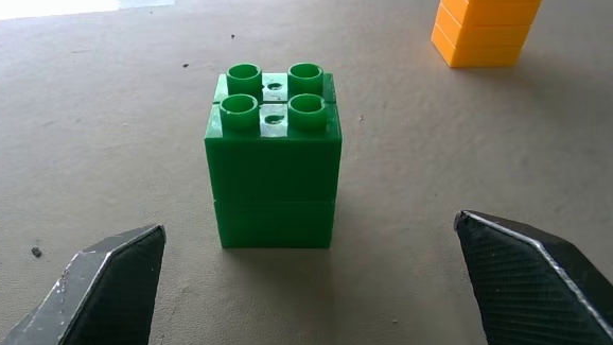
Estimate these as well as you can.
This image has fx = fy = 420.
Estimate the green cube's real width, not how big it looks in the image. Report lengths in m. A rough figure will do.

Approx. 0.03 m

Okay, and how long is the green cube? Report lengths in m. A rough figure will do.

Approx. 0.05 m

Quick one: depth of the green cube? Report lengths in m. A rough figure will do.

Approx. 0.10 m

